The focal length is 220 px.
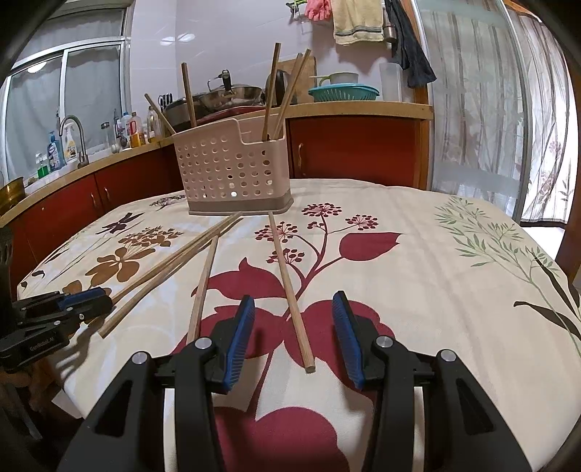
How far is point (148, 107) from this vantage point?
1163mm

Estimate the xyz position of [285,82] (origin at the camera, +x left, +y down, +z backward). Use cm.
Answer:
(3.3, -70.2, -77.5)

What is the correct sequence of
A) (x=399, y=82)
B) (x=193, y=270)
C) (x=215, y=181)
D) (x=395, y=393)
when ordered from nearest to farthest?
(x=395, y=393)
(x=193, y=270)
(x=215, y=181)
(x=399, y=82)

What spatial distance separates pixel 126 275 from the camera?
20.8cm

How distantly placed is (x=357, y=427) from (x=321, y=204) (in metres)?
0.300

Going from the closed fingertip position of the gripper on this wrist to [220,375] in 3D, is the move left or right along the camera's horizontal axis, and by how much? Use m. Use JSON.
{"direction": "left", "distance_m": 0.025}

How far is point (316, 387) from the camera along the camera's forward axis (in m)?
0.103

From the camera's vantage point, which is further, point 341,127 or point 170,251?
point 341,127

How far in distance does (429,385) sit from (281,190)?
0.295 metres

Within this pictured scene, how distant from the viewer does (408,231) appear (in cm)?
24.1

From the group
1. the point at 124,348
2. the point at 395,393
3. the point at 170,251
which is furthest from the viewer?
the point at 170,251

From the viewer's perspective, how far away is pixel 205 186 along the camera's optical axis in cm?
32.4

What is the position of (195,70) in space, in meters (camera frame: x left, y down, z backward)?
(0.738, -1.315, -1.175)

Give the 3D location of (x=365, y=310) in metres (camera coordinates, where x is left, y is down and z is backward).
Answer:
(-0.052, 0.047, -0.147)

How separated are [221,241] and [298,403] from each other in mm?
209

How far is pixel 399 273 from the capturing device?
0.586 ft

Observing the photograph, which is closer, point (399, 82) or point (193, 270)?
point (193, 270)

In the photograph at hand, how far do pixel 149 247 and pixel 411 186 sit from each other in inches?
24.07

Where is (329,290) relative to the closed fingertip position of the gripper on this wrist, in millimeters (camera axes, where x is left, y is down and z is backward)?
(-28, -1, -42)

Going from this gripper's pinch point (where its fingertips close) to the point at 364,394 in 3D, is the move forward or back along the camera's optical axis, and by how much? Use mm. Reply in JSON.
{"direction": "back", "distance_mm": 35}

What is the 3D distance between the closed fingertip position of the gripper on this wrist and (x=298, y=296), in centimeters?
4.0

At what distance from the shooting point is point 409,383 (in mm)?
52

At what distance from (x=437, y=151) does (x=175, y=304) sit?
1421 millimetres

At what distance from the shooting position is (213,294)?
17.7cm

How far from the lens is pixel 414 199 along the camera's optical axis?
0.330 meters

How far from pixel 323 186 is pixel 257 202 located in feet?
0.584

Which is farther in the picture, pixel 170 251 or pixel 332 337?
pixel 170 251
